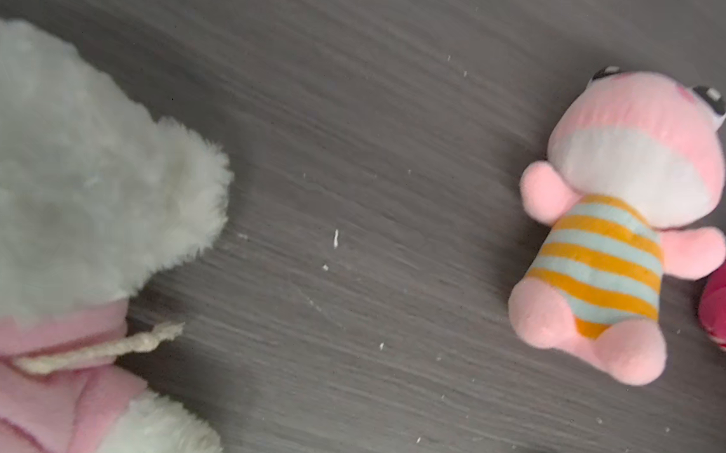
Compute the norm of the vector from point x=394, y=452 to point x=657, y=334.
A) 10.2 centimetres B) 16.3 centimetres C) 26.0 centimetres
B)
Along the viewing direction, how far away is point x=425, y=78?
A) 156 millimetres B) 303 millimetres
B)
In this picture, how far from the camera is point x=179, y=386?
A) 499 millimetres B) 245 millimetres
B)
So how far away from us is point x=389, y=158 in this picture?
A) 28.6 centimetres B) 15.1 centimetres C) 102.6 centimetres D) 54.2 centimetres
A)
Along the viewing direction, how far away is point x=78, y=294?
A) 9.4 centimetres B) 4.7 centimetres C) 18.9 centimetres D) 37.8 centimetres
C)
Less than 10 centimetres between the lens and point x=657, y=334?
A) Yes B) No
B)
